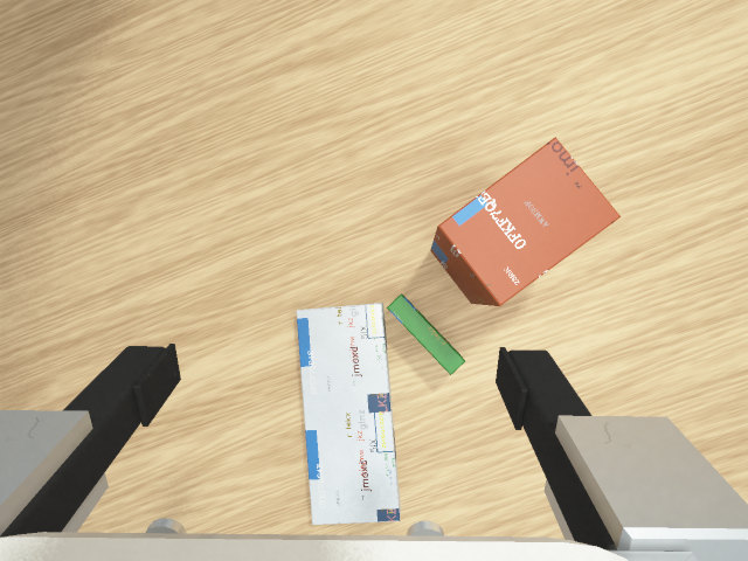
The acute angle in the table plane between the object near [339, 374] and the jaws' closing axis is 85 deg.
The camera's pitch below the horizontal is 84 deg.
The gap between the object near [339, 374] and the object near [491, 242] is 5 cm.
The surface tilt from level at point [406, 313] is 0 deg.
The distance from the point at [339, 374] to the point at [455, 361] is 8 cm.
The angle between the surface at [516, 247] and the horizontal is 0 deg.
